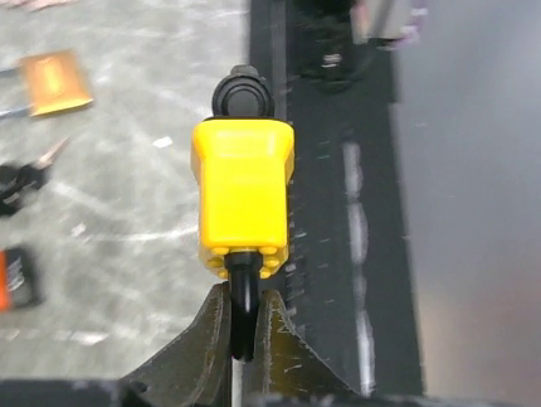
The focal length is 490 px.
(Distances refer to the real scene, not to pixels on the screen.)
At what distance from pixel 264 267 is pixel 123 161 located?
1.059 ft

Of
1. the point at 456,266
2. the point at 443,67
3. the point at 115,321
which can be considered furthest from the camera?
the point at 443,67

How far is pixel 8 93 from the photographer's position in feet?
1.406

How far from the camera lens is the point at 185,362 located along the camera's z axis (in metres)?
0.087

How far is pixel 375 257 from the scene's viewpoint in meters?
0.442

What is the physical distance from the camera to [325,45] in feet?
1.695

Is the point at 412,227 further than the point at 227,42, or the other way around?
the point at 227,42

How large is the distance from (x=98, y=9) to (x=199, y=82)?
119mm

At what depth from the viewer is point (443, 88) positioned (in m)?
0.539

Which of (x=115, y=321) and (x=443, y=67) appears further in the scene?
(x=443, y=67)

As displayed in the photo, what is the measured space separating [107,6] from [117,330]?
0.310 meters

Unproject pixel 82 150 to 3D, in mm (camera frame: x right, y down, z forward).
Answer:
(-160, -45, 424)

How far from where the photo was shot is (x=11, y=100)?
0.427 metres

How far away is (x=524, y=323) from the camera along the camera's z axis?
17.77 inches

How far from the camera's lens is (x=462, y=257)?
0.463 meters

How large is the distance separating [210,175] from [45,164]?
1.087 feet

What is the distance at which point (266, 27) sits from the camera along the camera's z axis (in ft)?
1.710

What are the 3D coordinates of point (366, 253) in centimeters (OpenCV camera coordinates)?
(8.7, 4.6, 44.2)

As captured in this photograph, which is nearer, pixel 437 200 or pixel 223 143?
pixel 223 143

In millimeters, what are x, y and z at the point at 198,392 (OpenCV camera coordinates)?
(-11, 29, 72)

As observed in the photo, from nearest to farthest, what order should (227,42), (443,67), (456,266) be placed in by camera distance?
1. (456,266)
2. (227,42)
3. (443,67)

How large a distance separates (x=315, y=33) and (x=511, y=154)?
244 millimetres

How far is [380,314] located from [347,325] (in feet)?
0.105
